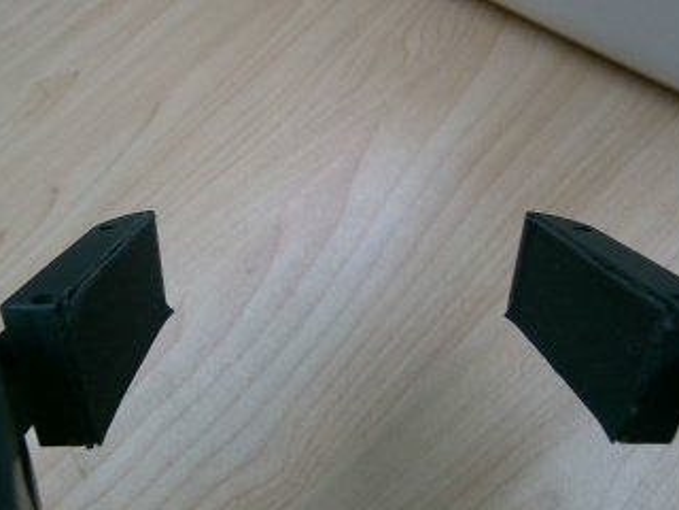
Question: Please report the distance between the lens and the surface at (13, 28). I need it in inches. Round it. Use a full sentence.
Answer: In this image, the depth of the surface at (13, 28) is roughly 11in.

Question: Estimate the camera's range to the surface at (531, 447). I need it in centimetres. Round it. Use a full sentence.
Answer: Along the camera's viewing axis, the surface at (531, 447) is 14cm out.

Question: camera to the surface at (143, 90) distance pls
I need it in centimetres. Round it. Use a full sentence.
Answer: The surface at (143, 90) sits 23cm from the camera.

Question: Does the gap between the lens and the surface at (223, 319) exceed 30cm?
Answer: no

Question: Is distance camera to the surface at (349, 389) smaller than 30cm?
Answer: yes

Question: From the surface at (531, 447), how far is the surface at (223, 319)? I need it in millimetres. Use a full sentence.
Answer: The surface at (531, 447) and the surface at (223, 319) are 111mm apart.

